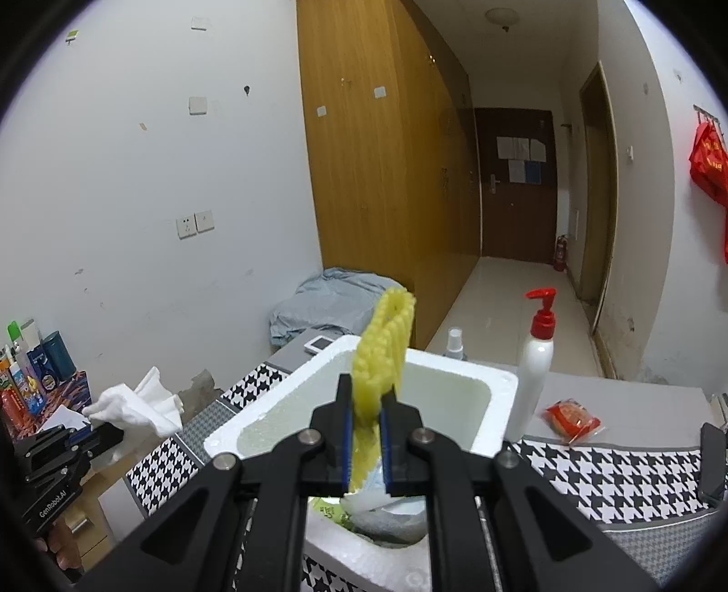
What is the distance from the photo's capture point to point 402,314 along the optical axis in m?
0.117

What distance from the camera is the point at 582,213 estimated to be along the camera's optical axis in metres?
1.975

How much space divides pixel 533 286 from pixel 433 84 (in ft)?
6.932

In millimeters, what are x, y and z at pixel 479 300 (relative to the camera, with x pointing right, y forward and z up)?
(1025, 2350, 88)

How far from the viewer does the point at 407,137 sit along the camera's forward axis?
3.745 feet

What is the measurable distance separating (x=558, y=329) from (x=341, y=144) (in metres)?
1.968

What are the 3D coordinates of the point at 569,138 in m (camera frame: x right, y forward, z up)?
(2.331, 2.056, 1.951)

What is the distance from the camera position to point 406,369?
0.233 m

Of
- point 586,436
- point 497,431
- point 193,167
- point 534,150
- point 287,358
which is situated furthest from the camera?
point 534,150

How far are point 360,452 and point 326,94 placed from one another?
161.0 centimetres

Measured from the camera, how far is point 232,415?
395mm

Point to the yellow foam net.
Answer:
[385, 346]

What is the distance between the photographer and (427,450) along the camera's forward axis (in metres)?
0.067

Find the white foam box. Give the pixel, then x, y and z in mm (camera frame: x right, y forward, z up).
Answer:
[496, 387], at (97, 184, -57)

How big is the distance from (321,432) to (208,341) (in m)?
1.196

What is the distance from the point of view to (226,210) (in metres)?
1.041

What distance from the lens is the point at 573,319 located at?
1.850m

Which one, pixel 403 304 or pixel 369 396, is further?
pixel 403 304

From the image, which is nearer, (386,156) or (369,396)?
(369,396)
